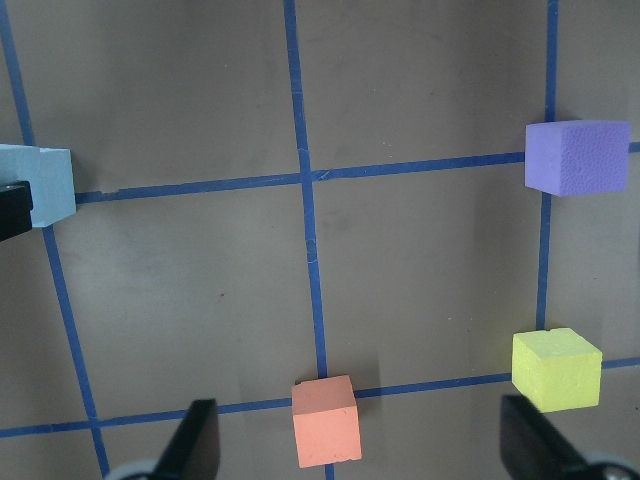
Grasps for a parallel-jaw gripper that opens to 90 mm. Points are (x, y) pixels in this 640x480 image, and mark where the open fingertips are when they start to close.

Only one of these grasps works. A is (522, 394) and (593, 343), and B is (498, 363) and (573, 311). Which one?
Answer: A

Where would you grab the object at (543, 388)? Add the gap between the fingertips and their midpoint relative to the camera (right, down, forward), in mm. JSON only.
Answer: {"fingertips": [[518, 390], [592, 339]], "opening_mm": 90, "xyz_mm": [237, 127, 472]}

